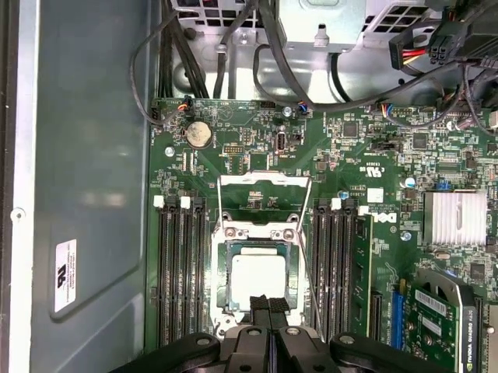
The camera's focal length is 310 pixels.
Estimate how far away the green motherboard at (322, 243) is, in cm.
25.4
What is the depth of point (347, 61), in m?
0.265
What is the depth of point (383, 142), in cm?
24.2
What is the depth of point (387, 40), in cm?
26.5
